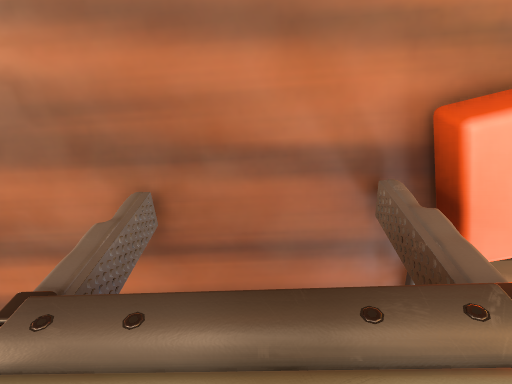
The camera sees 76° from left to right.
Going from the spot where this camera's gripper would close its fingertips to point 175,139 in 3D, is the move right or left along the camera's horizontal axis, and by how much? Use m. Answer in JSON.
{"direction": "left", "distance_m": 0.043}

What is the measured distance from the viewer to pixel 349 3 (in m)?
0.130

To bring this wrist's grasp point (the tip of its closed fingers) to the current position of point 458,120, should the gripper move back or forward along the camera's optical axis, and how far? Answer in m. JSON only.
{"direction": "back", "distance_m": 0.037}

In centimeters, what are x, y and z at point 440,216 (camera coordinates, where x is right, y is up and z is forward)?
(6.9, -0.9, 12.2)

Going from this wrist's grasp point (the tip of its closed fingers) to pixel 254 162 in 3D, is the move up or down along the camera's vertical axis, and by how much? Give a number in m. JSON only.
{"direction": "up", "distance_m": 0.020}

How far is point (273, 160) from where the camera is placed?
16.1 cm

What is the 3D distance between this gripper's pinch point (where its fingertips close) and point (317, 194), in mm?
29

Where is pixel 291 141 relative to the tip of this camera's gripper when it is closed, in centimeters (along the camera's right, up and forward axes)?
(1.3, 3.0, -0.8)

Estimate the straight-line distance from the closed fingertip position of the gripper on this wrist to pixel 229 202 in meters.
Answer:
0.019

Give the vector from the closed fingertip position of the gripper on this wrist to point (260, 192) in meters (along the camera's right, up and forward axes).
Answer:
(-0.001, 0.006, 0.005)

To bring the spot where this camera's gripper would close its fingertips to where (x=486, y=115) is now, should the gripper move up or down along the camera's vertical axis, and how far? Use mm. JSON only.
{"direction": "up", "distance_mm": 34}

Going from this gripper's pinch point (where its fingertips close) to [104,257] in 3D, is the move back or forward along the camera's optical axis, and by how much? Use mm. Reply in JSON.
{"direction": "back", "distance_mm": 47}

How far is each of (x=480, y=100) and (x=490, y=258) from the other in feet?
0.231

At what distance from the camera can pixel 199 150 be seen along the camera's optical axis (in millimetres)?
160

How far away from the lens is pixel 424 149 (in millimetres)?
155

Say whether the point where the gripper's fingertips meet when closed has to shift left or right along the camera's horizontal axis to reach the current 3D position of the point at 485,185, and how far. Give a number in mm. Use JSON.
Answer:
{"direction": "right", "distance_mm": 89}

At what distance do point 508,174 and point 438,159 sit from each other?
0.027m

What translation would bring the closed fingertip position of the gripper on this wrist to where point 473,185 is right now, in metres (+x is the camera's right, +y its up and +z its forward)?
(0.085, 0.008, -0.031)

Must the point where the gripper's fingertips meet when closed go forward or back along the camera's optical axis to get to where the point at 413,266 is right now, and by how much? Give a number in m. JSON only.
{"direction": "back", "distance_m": 0.045}

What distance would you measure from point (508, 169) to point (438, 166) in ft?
0.090
